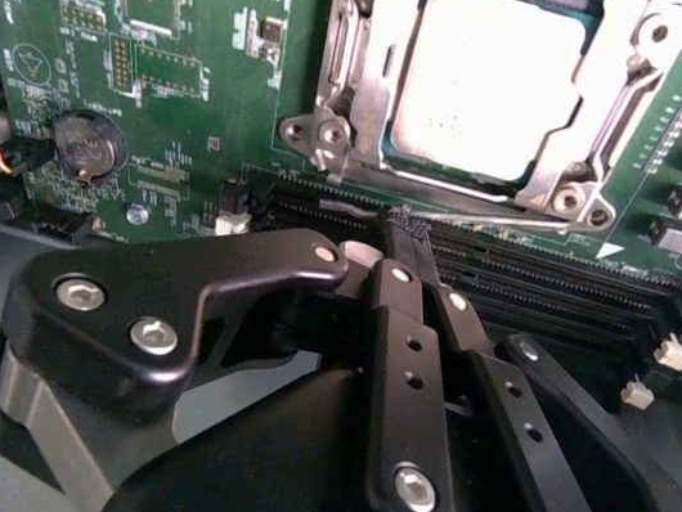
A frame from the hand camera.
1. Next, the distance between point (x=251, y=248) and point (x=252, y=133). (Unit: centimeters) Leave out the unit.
7
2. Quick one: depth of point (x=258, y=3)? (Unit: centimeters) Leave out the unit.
14
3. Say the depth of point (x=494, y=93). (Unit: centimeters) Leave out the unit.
13
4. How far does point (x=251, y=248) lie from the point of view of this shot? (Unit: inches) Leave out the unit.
4
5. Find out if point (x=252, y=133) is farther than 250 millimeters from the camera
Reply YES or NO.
NO.
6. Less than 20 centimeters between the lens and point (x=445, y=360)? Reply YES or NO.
YES.
